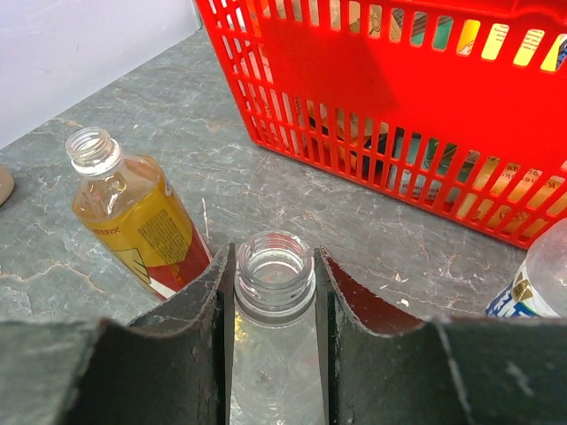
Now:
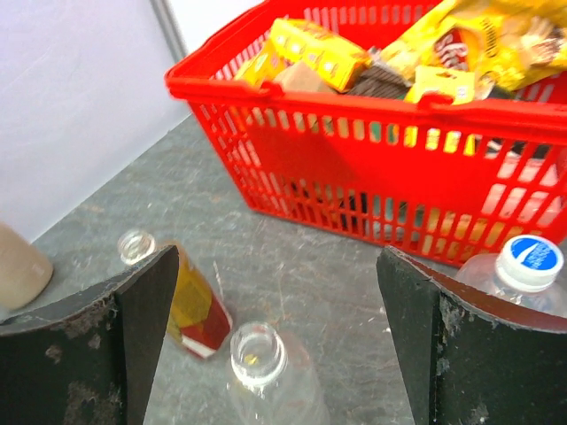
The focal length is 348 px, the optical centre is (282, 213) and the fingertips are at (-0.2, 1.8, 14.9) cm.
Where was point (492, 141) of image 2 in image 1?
out of view
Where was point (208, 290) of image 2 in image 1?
[189, 227]
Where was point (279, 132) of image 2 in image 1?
[305, 29]
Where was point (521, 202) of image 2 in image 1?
out of view
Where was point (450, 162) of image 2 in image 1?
[544, 88]
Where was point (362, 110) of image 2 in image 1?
out of view
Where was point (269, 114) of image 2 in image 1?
[295, 3]
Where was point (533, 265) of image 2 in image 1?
out of view
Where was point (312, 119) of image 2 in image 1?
[353, 11]
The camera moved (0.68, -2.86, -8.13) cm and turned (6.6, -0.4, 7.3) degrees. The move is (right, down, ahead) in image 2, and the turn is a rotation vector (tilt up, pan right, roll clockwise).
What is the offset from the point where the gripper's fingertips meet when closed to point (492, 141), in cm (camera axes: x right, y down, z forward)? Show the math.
Match in image 1: out of view, so can't triangulate
Depth ≈ 27.7 cm
Right of the camera ≈ 16.9 cm
Down from the camera ≈ -5.8 cm
Offset = (right, down, depth) - fingertips = (16.9, -5.8, 27.7) - (-0.2, 1.8, 14.9) = (17.1, -7.6, 12.8) cm
Between the fingers? no
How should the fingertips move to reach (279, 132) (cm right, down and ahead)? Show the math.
Match in image 1: (305, 29)
Lens distortion: small
Without the rotation = (305, 29) rotated by (-6.6, 0.4, -7.3) degrees = (286, 76)
Disparity in y = 76 - 132 = -56 px
Pixels from centre = 76 - 213 = -137 px
Depth = (focal length · move down - pixels from centre · move ahead) / disparity = (348 · (-2.86) - (-137) · (-8.13)) / (-56) = (-995.28 - 1113.81) / (-56) = -2109.09 / (-56) = 37.7 cm
Right of the camera = (x - centre x) · depth / focal length = (279 - 282) · 37.7 / 348 = -0.3 cm
Down from the camera = (y - centre y) · depth / focal length = (132 - 213) · 37.7 / 348 = -8.8 cm
Offset = (right, down, depth) - fingertips = (-0.3, -8.8, 37.7) - (-0.2, 1.8, 14.9) = (-0.1, -10.6, 22.8) cm
Between the fingers? no
